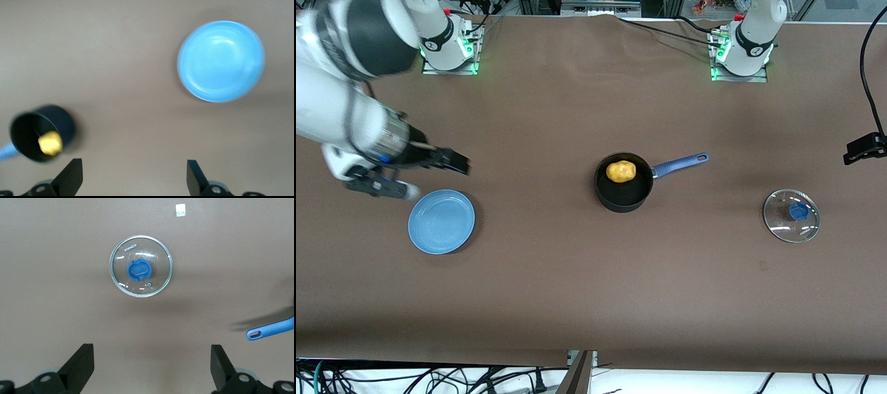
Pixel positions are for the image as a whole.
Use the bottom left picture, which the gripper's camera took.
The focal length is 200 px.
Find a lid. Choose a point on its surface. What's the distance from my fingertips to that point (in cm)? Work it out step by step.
Where the fingertips would meet: at (153, 348), depth ≈ 16.4 cm
Lid: at (141, 274), depth ≈ 49.8 cm
Ahead = object depth − fingertip depth = 49.8 − 16.4 = 33.4 cm
Right of the fingertips ≈ -4.9 cm
Down from the fingertips ≈ -6.0 cm
Distance = √(ahead² + right² + down²) = √(33.4² + (-4.9)² + (-6.0)²) = 34.3 cm
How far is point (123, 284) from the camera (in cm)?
55.6
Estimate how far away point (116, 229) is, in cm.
52.8
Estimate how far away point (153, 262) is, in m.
0.54
